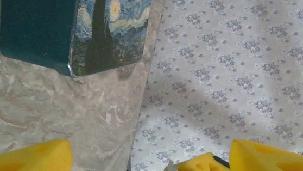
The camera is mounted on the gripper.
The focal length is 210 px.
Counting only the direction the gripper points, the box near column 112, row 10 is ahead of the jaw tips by 138 millimetres.
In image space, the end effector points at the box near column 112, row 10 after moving up.
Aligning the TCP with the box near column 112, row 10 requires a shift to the left.
